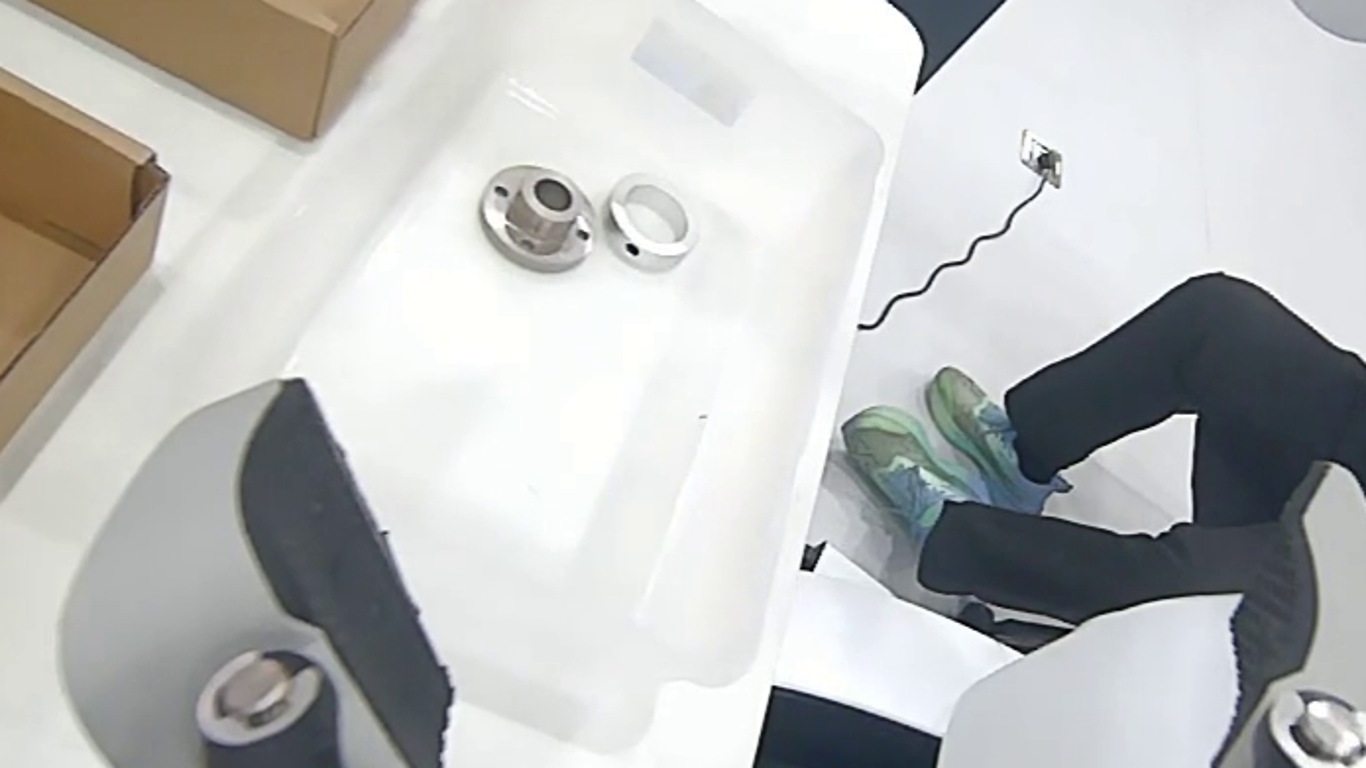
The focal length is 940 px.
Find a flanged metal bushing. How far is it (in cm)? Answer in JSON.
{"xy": [535, 219], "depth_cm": 43.5}
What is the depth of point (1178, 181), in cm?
258.4
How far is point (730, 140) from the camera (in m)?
0.493
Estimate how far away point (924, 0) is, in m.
1.230
